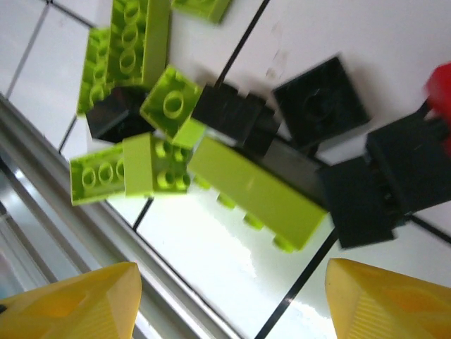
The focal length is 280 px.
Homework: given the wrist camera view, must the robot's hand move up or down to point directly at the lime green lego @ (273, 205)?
Up.
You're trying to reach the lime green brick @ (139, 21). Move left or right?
Left.
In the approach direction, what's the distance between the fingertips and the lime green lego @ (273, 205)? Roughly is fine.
About 3 centimetres.
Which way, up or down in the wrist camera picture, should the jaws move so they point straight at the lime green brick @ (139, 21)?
Up.
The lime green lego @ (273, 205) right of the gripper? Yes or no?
Yes.
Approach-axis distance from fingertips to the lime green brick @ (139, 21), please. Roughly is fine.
About 13 centimetres.
